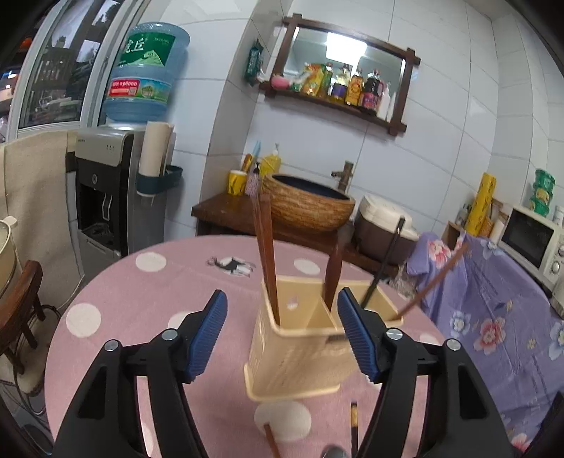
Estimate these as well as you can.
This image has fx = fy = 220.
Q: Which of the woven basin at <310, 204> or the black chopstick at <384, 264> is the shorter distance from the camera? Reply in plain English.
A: Weighing the woven basin at <310, 204> against the black chopstick at <384, 264> for camera distance, the nearer is the black chopstick.
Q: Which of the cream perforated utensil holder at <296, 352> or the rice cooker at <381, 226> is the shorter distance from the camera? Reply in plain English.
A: Weighing the cream perforated utensil holder at <296, 352> against the rice cooker at <381, 226> for camera distance, the nearer is the cream perforated utensil holder.
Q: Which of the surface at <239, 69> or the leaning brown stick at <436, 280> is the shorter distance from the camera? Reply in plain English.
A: Weighing the surface at <239, 69> against the leaning brown stick at <436, 280> for camera distance, the nearer is the leaning brown stick at <436, 280>.
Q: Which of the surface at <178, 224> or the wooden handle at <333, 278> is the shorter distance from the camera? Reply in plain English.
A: Weighing the surface at <178, 224> against the wooden handle at <333, 278> for camera distance, the nearer is the wooden handle at <333, 278>.
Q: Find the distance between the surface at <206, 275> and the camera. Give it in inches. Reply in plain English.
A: Looking through the camera, the surface at <206, 275> is about 16.4 in away.
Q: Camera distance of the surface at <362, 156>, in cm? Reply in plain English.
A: The camera sees the surface at <362, 156> at a depth of 101.0 cm.
